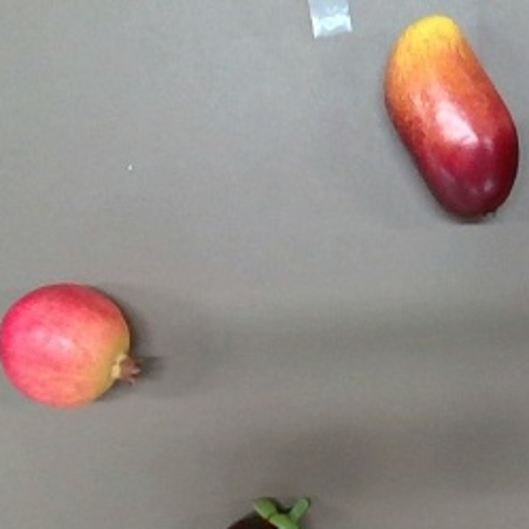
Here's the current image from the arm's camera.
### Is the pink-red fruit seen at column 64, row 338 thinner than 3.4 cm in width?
Nope.

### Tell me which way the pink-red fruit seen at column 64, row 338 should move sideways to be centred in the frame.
Right.

